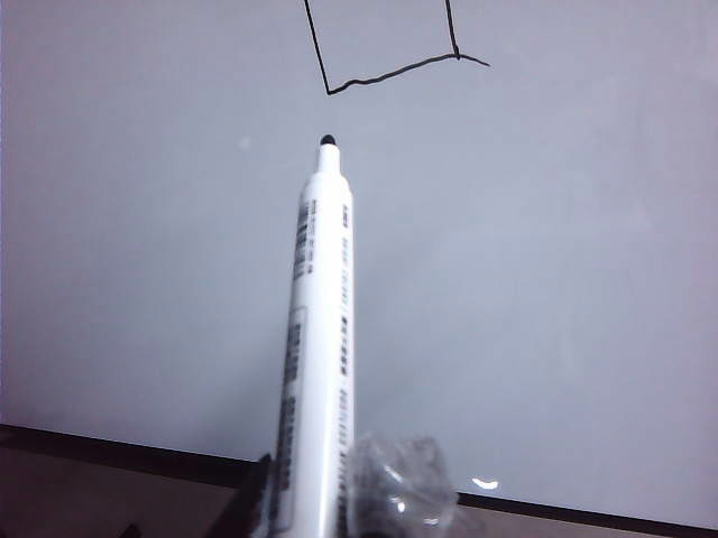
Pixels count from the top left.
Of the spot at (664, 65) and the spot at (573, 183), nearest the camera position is the spot at (664, 65).
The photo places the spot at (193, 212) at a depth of 46.6 cm.
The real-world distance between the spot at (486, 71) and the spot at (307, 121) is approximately 13.5 cm.
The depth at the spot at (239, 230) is 45.9 cm.
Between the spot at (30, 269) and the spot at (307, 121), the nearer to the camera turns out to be the spot at (307, 121).
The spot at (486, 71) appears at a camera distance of 33.1 cm.
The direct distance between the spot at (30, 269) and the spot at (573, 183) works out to 58.3 cm.
